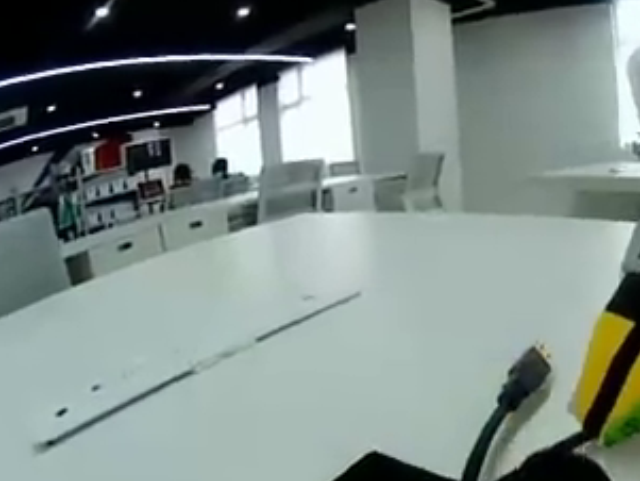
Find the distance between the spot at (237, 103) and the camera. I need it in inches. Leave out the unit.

271.8

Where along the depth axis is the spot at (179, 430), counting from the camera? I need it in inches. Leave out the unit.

8.5

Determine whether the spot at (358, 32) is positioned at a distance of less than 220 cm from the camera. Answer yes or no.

no

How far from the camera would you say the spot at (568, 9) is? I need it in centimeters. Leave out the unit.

397.2

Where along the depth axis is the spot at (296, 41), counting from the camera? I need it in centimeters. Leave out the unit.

550.4

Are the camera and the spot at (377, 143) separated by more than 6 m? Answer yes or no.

no

